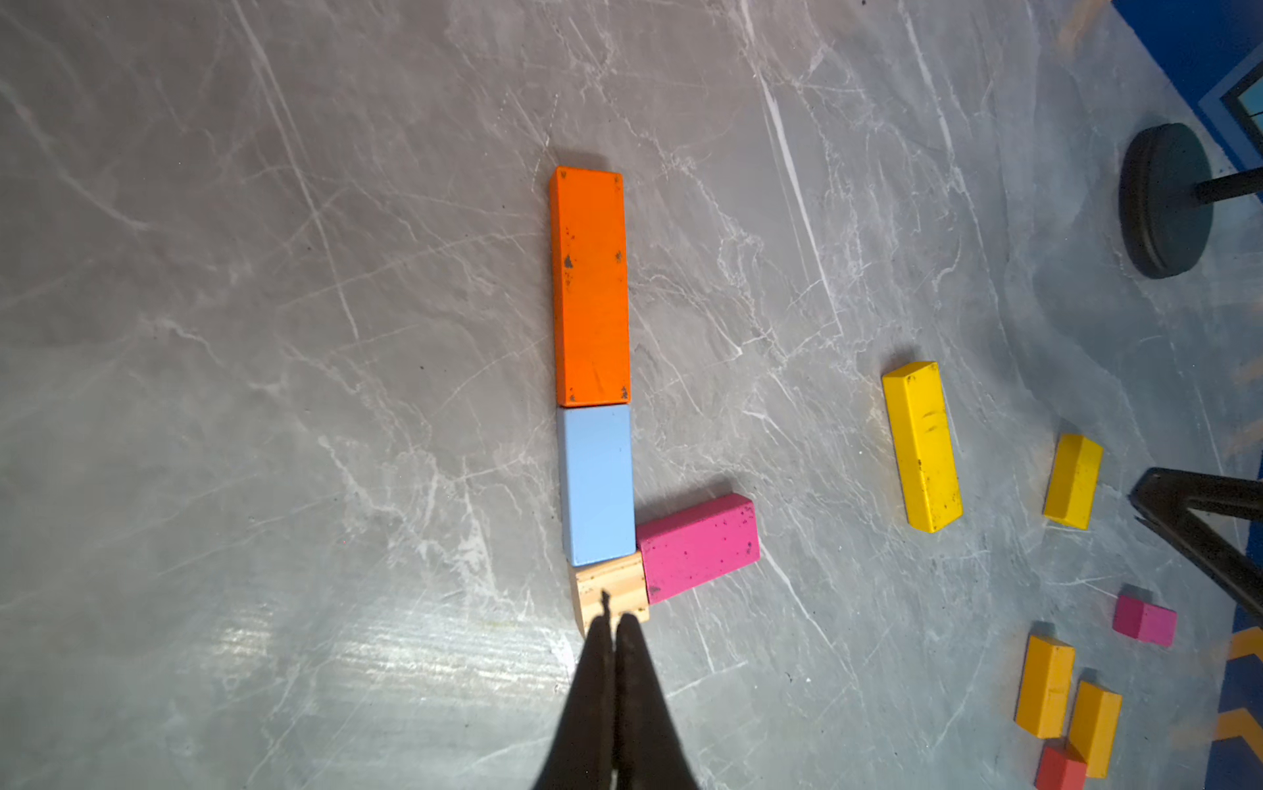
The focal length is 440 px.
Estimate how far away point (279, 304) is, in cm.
15.3
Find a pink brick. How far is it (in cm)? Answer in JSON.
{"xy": [704, 541], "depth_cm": 20.1}
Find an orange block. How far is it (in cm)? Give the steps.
Position in the image: (589, 226)
Edge pixels: (554, 287), (627, 285)
Span in the image = √((627 - 554)² + (287 - 285)²) = 73 px
Physical span ≈ 3.0 cm
Distance from the camera = focal length · physical span / span in the image = 440 · 3.0 / 73 = 18.1 cm
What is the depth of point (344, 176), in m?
0.159
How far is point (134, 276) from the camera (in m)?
0.139
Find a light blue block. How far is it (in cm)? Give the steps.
Position in the image: (594, 432)
Edge pixels: (593, 407), (600, 561)
Span in the image = √((600 - 593)² + (561 - 407)²) = 154 px
Physical span ≈ 6.0 cm
Distance from the camera = focal length · physical span / span in the image = 440 · 6.0 / 154 = 17.1 cm
